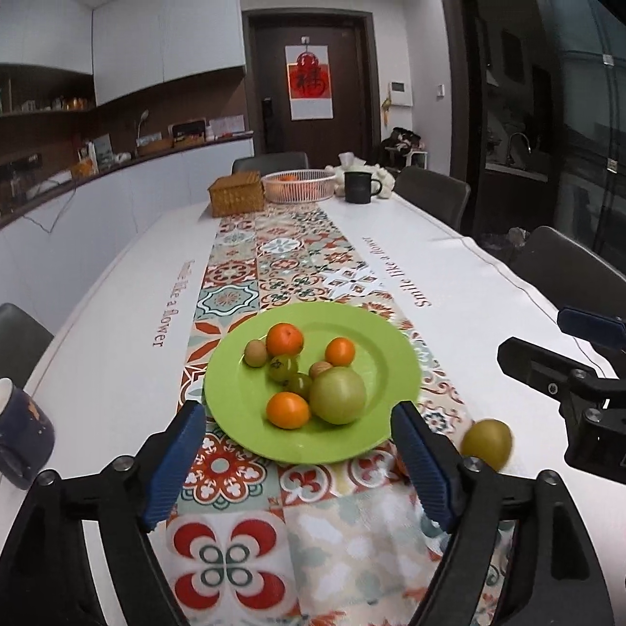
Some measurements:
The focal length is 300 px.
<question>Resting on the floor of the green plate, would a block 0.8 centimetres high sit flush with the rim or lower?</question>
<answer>Yes</answer>
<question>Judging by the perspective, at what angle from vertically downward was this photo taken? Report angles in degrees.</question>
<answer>55 degrees</answer>
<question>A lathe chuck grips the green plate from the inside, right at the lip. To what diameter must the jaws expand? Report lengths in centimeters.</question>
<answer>19.7 centimetres</answer>
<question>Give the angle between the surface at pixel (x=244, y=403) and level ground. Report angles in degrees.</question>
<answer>22 degrees</answer>
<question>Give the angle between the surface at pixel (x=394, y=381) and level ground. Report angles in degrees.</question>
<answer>20 degrees</answer>
